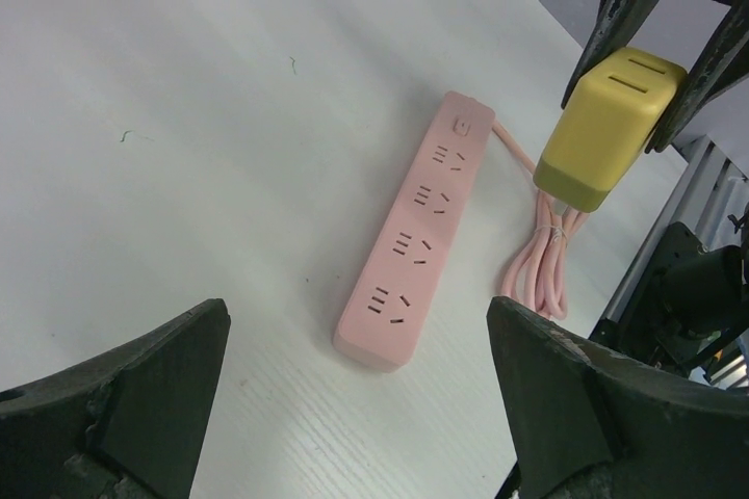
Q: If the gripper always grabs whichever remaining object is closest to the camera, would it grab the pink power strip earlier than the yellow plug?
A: no
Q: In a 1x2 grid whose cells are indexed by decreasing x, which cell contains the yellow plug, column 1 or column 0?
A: column 0
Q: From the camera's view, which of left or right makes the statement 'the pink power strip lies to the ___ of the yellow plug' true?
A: left
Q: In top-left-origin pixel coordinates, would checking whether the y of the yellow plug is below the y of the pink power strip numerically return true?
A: yes
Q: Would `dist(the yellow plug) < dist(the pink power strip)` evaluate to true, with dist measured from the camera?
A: yes
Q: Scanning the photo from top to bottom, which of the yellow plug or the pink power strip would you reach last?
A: the pink power strip
